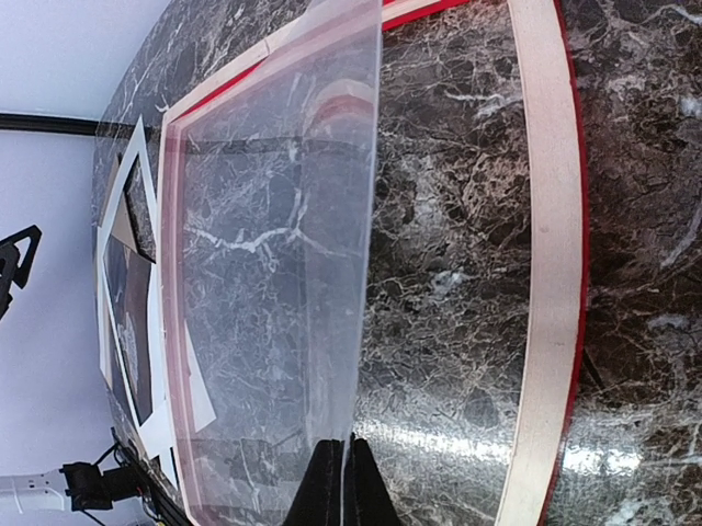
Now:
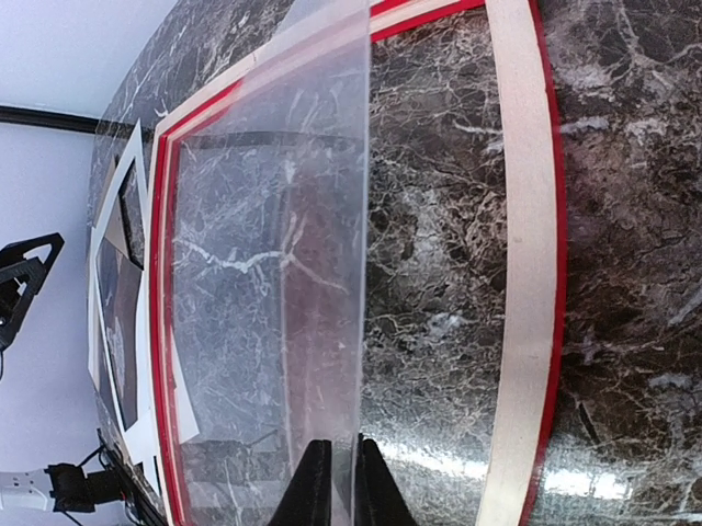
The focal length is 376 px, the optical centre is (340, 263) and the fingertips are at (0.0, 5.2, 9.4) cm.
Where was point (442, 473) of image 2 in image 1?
[454, 431]
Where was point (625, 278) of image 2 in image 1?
[616, 225]
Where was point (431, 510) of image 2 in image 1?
[445, 470]
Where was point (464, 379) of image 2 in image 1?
[469, 334]
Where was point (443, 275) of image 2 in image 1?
[443, 235]
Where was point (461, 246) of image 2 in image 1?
[458, 206]
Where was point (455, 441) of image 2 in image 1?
[465, 396]
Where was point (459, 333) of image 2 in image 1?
[461, 289]
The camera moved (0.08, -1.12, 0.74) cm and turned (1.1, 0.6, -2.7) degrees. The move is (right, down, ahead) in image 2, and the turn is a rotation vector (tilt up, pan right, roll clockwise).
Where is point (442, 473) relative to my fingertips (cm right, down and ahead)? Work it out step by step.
Same point in image 1: (454, 431)
Lens distortion: too large to triangulate
Estimated depth ≈ 13.8 cm
Right of the camera ≈ 4.3 cm
Down from the camera ≈ 8.9 cm
Offset = (right, down, depth) - fingertips = (4.3, 8.9, 13.8) - (0.0, 5.2, 9.4) = (4.3, 3.7, 4.4) cm
Between the fingers? no
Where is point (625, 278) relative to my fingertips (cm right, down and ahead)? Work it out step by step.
Same point in image 1: (616, 225)
Lens distortion: too large to triangulate
Estimated depth ≈ 9.6 cm
Right of the camera ≈ 9.1 cm
Down from the camera ≈ 0.5 cm
Offset = (right, down, depth) - fingertips = (9.1, 0.5, 9.6) - (0.0, 5.2, 9.4) = (9.1, -4.7, 0.2) cm
Between the fingers? no
